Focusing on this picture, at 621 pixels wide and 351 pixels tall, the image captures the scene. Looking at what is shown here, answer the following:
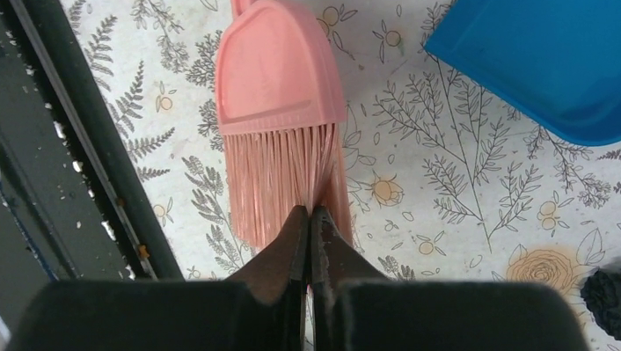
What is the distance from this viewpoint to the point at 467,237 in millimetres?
244

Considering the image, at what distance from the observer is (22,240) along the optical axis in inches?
10.66

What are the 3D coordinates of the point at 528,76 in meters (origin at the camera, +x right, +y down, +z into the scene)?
(0.120, -0.054, 0.207)

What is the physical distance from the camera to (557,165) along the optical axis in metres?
0.224

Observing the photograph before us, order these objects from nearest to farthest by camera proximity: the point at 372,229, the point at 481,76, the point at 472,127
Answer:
the point at 481,76 → the point at 472,127 → the point at 372,229

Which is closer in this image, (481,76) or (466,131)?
(481,76)

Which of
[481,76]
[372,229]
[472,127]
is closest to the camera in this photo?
[481,76]

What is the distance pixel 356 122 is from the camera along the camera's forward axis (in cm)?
22.6

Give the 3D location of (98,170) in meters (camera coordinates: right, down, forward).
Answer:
(-0.142, -0.004, 0.254)

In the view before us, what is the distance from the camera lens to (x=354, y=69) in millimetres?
217

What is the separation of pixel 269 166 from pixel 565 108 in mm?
173

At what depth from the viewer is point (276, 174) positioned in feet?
0.497

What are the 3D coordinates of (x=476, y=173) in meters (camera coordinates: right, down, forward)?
(0.100, -0.001, 0.230)

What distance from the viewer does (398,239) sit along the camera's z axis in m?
0.248

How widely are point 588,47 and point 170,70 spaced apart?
0.771ft

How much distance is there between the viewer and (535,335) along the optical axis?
0.036m

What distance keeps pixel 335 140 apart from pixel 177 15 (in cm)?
14.4

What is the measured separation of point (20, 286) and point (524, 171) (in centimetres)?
36.0

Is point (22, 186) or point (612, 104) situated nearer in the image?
point (612, 104)

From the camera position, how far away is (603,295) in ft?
0.762

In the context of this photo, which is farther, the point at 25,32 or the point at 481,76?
the point at 25,32

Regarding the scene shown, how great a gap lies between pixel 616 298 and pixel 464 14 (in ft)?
0.629

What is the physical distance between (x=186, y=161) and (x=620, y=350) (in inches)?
12.58
